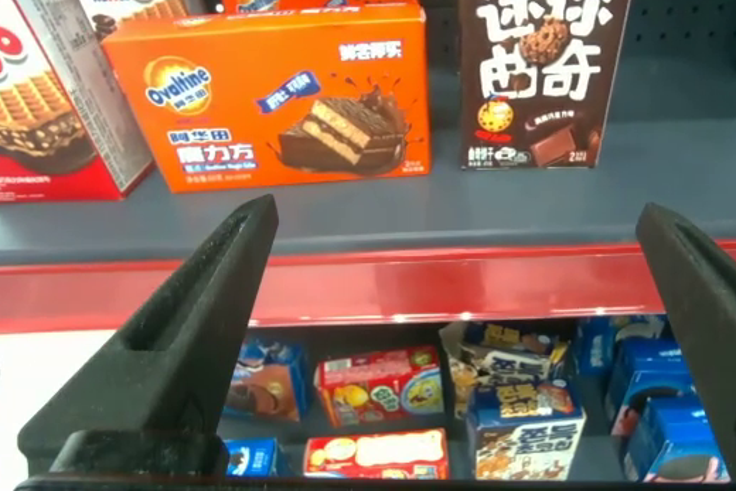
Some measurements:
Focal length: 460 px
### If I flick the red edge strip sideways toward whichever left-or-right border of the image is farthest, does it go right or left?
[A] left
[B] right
A

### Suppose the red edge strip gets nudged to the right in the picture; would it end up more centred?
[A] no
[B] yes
A

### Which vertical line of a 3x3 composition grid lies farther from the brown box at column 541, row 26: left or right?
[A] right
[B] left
B

